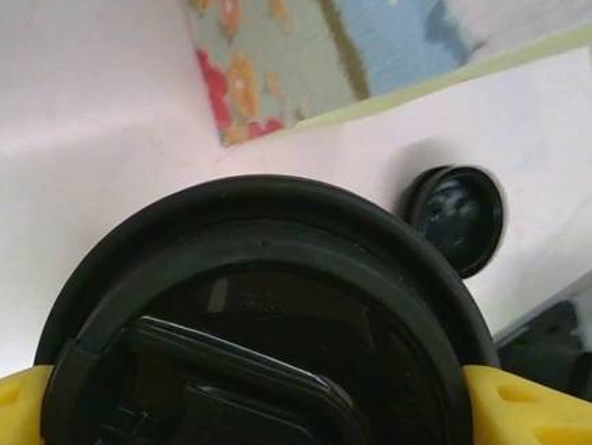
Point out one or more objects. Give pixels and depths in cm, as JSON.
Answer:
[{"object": "round black plastic lid", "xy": [266, 353], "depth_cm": 8.6}]

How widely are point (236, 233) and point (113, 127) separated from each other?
257 mm

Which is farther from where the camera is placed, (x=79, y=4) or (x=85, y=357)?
(x=79, y=4)

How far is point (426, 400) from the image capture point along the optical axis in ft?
0.28

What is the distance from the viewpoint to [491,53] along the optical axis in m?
0.18

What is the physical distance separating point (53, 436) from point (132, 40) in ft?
0.94

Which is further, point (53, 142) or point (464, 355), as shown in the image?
point (53, 142)

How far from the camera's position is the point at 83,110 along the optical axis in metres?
0.30

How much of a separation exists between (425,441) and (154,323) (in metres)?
0.05

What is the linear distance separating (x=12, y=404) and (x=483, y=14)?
0.17 metres

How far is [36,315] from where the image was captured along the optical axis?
28.8 cm

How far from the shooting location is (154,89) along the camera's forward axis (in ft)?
1.08

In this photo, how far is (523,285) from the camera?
0.53 metres

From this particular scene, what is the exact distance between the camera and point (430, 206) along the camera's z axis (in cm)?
42.8

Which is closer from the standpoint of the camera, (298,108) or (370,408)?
(370,408)

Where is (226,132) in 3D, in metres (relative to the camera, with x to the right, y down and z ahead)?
(-0.046, -0.059, 0.346)

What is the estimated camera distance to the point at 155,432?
0.09 m

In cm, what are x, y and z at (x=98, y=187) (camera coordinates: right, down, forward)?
(-11.7, -2.1, 30.9)
